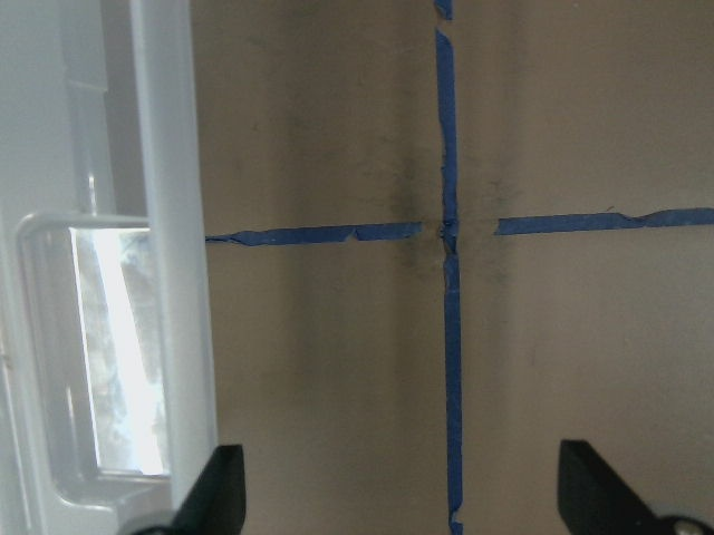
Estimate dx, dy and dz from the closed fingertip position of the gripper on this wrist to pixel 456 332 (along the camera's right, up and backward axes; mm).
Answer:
(49, 16, -170)

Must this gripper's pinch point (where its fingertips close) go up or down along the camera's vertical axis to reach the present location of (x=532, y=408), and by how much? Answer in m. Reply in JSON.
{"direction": "down", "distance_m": 0.035}

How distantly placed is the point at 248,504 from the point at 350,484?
0.074 metres

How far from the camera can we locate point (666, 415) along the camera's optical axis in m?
0.335

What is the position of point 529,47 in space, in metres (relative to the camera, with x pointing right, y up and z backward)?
(0.095, 0.124, -0.294)

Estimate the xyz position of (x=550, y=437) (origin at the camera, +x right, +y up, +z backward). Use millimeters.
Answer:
(124, -115, -342)

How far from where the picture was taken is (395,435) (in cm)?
34.6

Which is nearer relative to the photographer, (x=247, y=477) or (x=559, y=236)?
(x=559, y=236)

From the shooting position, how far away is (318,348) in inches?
13.21

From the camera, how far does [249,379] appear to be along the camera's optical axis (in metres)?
0.342

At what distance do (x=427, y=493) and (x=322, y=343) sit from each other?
0.420 ft

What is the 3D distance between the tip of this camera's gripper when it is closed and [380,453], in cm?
20.1

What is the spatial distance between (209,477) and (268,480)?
25.3 centimetres

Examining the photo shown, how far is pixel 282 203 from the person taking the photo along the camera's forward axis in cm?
31.8

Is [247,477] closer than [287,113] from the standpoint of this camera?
No

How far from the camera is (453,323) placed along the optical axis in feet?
1.078

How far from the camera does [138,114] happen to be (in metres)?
0.308

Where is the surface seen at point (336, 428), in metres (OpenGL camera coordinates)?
(-0.018, -0.111, -0.346)

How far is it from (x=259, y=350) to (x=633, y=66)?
283 mm

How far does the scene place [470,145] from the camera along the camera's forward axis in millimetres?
306

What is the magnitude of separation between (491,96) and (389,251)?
0.109m

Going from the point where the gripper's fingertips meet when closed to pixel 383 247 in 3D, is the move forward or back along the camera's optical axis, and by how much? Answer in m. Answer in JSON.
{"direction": "forward", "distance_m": 0.161}

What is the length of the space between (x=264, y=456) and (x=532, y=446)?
18.1 centimetres

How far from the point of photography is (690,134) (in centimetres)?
30.0

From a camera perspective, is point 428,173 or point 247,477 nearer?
point 428,173
